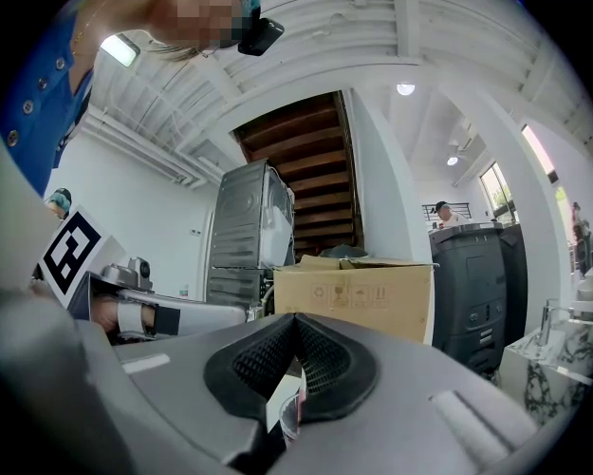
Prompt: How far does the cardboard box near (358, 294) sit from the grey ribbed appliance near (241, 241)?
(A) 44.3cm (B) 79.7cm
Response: B

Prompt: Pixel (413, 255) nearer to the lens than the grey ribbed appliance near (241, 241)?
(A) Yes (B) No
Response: A

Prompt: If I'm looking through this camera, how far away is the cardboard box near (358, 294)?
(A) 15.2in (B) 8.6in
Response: A

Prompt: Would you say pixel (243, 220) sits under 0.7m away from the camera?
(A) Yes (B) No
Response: B

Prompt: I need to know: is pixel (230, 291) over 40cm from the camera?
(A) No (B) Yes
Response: B

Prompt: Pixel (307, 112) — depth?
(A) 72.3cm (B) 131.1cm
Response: B

